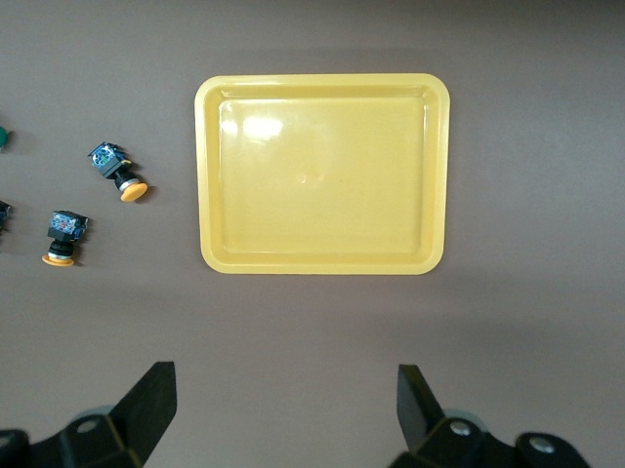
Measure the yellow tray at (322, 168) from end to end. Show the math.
Physical size ~ 33.7 cm
Edges: (198, 174), (445, 174)
Size in the image = 445 - 198 = 247 px
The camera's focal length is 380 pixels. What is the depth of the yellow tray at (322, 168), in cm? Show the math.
Distance = focal length * physical size / size in the image = 380 * 33.7 / 247 = 51.8 cm
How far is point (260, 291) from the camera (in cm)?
56.0
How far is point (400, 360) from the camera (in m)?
0.567
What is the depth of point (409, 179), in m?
0.531
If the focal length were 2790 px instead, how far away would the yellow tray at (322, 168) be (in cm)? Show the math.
Distance = focal length * physical size / size in the image = 2790 * 33.7 / 247 = 380.7 cm
